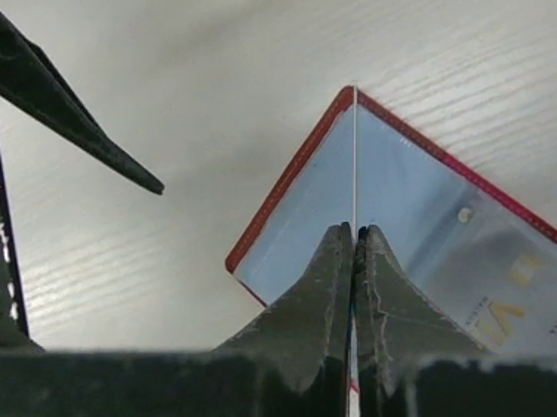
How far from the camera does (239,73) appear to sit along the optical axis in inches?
12.57

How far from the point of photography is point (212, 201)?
321mm

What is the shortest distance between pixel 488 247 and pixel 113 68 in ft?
0.750

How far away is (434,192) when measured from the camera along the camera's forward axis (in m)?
0.257

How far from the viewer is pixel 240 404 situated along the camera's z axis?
0.034 m

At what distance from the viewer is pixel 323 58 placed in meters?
0.296

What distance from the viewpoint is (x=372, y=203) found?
269 millimetres

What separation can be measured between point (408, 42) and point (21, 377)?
263 millimetres

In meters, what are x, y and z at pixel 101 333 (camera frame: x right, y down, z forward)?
(-0.089, 0.064, 0.349)

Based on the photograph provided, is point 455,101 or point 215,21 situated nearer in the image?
point 455,101

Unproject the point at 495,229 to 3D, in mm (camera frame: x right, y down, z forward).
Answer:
(84, 8, 241)

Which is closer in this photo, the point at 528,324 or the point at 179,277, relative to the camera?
the point at 528,324

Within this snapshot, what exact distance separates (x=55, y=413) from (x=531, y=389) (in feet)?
0.079

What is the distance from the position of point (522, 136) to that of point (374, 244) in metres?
0.149

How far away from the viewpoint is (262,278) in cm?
29.2

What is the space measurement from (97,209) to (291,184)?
12.3cm

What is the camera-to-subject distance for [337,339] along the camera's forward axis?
0.084m

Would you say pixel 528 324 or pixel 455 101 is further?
pixel 455 101

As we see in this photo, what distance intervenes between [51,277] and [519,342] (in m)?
0.254

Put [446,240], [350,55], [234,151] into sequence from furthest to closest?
[234,151], [350,55], [446,240]

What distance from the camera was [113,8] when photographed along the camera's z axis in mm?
366

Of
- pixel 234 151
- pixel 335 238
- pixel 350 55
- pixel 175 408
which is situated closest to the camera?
pixel 175 408

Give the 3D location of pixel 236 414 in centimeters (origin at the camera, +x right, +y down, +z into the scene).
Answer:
(-0.2, 1.0, 3.4)
